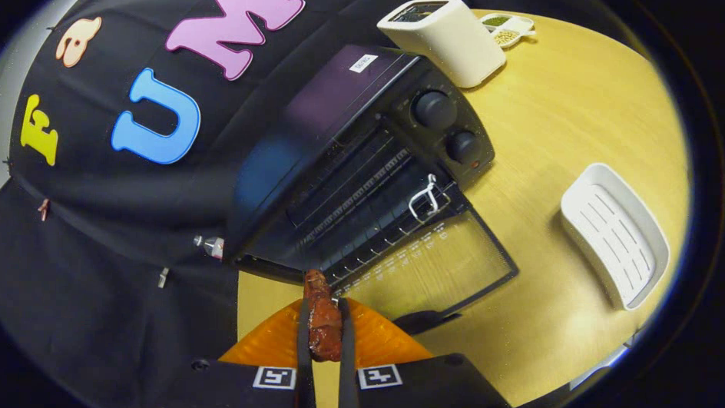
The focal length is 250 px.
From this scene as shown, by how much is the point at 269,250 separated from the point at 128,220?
833 mm

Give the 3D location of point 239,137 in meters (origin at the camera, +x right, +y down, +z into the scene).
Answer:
(-0.378, -0.238, 0.691)

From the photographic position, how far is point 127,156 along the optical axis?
0.57 m

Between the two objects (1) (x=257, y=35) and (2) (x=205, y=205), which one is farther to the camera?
(2) (x=205, y=205)

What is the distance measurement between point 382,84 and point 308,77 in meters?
0.57

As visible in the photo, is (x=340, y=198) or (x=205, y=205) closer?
(x=340, y=198)

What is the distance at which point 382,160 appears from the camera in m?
0.35

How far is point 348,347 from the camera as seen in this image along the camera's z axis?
84 millimetres

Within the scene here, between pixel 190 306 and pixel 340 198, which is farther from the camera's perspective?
pixel 190 306

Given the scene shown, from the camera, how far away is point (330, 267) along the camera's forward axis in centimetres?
35.9

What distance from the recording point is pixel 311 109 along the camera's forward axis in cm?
26.2

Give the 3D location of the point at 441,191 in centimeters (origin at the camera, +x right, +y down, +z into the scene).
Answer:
(8.6, -1.5, 26.5)

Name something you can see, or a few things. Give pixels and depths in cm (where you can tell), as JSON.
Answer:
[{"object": "small white divided dish", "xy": [508, 28]}, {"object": "small metal clip-like handle", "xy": [425, 200], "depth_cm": 26.3}, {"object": "pale yellow wood-grain desk", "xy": [560, 143]}]

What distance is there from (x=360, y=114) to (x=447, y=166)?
118 millimetres

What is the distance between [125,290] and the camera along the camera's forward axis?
582 millimetres

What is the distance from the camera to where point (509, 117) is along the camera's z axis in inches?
11.37

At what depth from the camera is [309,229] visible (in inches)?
15.68

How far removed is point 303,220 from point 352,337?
323 mm
